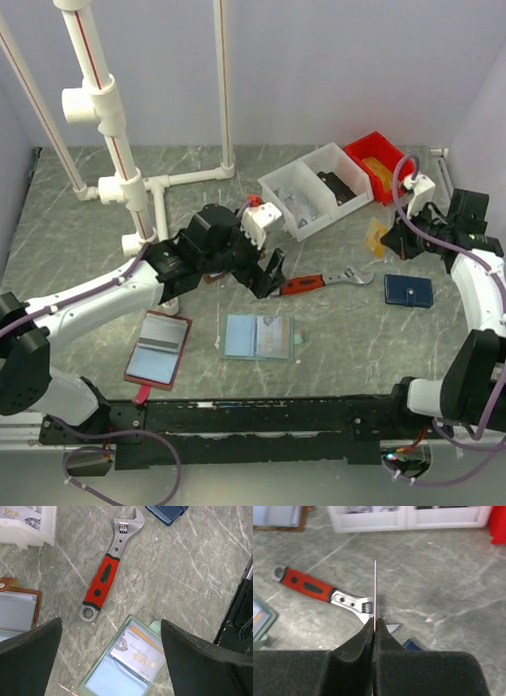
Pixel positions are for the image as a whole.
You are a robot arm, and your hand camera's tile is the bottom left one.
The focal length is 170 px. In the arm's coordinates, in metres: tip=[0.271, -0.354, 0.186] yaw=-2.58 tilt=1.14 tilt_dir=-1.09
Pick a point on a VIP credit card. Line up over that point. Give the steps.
VIP credit card: pixel (136, 654)
Where the gripper would land: (99, 633)
Gap right in the image ≈ 0.065 m
Gap up in the image ≈ -0.036 m
Image right, in the arm's axes = (cos(yaw), sin(yaw)) = (cos(-2.58), sin(-2.58)) = (-0.846, -0.533)
Image up, in the arm's axes = (-sin(yaw), cos(yaw)) = (0.533, -0.846)
Move = gap right × image right + gap up × image up = 0.065 × (-0.846, -0.533) + (-0.036) × (0.533, -0.846) = (-0.074, -0.004) m
Goal = tip + move = (0.271, -0.354) + (-0.074, -0.004) = (0.197, -0.358) m
Length of the move = √((-0.074)² + (-0.004)²) = 0.074 m
Lined up before the move (within 0.02 m)? 0.074 ≥ 0.02, so no
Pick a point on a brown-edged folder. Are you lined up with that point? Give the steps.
Brown-edged folder: pixel (2, 609)
Where the gripper would land: (99, 633)
Gap right in the image ≈ -0.164 m
Gap up in the image ≈ 0.036 m
Image right, in the arm's axes = (cos(yaw), sin(yaw)) = (cos(-2.58), sin(-2.58)) = (-0.846, -0.533)
Image up, in the arm's axes = (-sin(yaw), cos(yaw)) = (0.533, -0.846)
Move = gap right × image right + gap up × image up = -0.164 × (-0.846, -0.533) + 0.036 × (0.533, -0.846) = (0.158, 0.057) m
Goal = tip + move = (0.271, -0.354) + (0.158, 0.057) = (0.429, -0.297) m
Length of the move = √(0.158² + 0.057²) = 0.168 m
Lined up (within 0.02 m)? 0.168 ≥ 0.02, so no
